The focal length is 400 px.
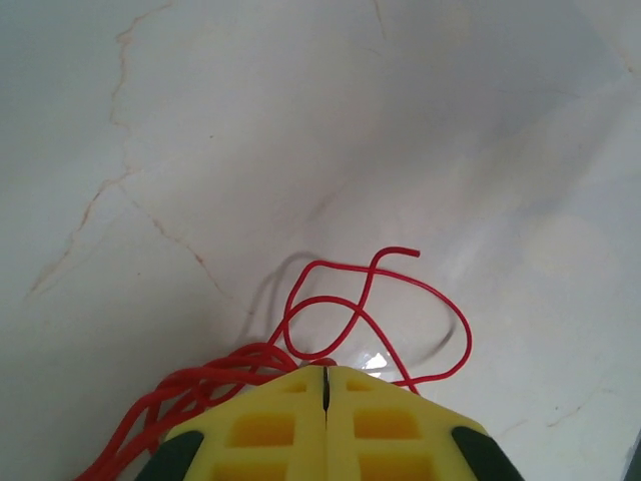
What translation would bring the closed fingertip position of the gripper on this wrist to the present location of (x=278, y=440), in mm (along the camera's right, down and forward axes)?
(-9, 1, -23)

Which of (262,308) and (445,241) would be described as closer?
(262,308)

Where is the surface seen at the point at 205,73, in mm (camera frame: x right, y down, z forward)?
(-40, -57, 134)

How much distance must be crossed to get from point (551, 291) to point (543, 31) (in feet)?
0.46

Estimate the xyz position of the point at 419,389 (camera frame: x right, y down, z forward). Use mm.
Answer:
(36, 55, 144)

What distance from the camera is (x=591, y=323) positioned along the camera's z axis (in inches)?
7.27

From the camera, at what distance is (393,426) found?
7.3 centimetres

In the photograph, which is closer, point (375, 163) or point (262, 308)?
point (262, 308)

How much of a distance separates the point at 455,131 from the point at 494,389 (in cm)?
10.9

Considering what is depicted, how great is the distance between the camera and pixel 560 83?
0.21 meters

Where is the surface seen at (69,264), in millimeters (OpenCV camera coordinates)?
(-71, 7, 110)

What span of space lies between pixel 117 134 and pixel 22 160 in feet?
0.09

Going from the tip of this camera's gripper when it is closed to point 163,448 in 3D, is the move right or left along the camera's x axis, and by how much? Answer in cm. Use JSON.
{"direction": "left", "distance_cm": 2.6}

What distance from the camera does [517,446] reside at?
156 mm

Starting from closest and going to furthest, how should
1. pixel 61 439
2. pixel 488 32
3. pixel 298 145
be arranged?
pixel 61 439, pixel 298 145, pixel 488 32

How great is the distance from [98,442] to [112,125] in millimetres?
91

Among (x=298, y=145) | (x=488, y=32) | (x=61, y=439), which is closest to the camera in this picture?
(x=61, y=439)

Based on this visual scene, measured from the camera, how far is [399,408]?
71 mm

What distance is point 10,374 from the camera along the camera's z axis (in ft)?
0.33

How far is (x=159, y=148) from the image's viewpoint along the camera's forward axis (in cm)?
12.4

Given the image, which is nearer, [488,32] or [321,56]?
[321,56]

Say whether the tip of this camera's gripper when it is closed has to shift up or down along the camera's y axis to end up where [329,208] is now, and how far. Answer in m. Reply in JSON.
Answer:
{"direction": "up", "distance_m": 0.046}

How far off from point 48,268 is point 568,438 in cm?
20.6

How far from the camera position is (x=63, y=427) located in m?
0.10

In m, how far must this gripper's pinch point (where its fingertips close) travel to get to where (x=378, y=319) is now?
0.05

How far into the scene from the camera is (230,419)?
6.8 cm

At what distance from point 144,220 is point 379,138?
92mm
